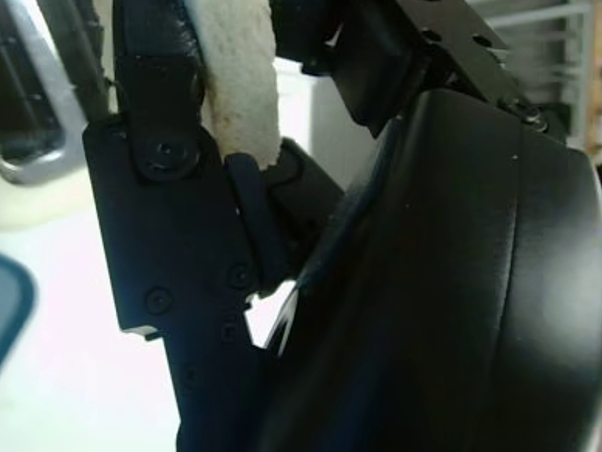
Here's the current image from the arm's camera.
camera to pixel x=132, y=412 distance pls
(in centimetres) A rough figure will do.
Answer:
47 cm
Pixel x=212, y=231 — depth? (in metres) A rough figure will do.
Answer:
0.07 m
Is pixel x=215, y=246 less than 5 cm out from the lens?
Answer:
no
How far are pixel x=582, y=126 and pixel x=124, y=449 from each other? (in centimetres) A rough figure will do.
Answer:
353 cm
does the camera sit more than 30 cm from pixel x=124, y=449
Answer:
yes
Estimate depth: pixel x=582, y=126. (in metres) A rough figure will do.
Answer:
3.18 m
